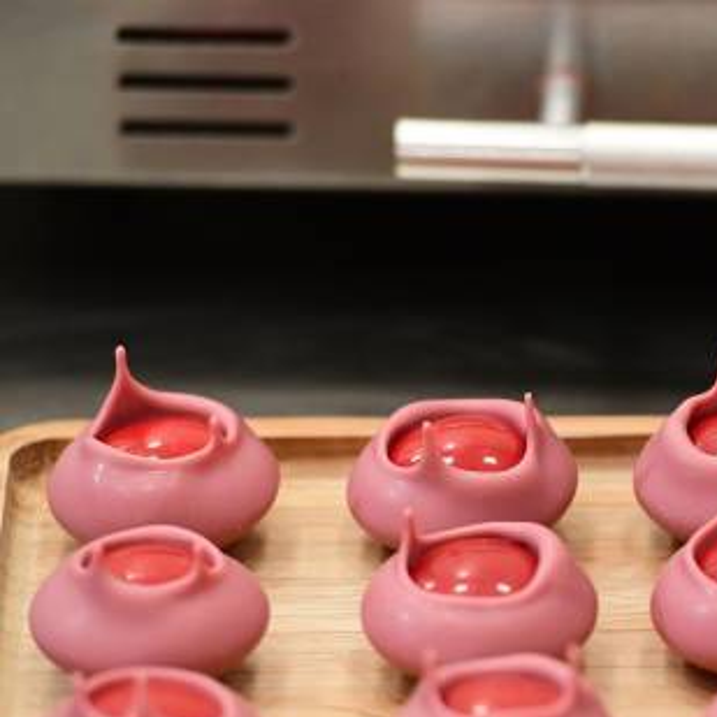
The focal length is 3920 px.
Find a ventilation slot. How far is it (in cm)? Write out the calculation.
Position in the image: (205, 35)
Endpoints: (117, 35), (291, 38)
Apparent span = √((291 − 117)² + (38 − 35)²) = 174 px
True span ≈ 3.1 cm
Depth = focal length × true span ÷ apparent span = 3920 × 3.1 ÷ 174 = 69.8 cm
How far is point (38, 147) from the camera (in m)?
0.715
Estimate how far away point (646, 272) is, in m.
0.756
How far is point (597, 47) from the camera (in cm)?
70.3
